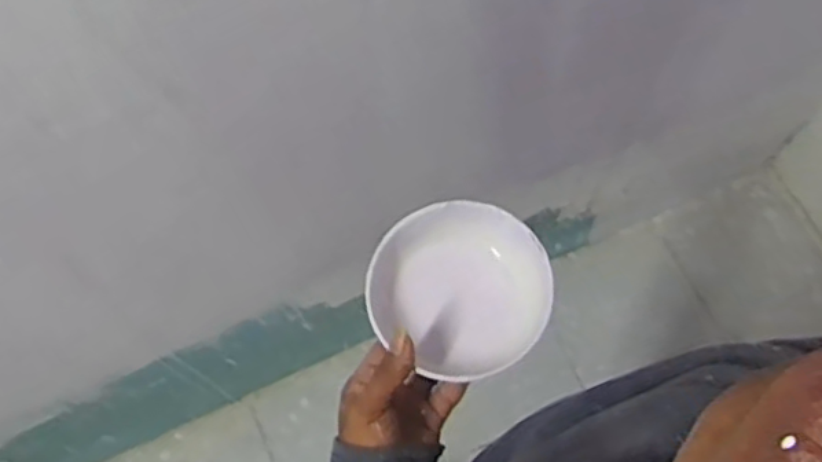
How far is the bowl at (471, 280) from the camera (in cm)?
63.5
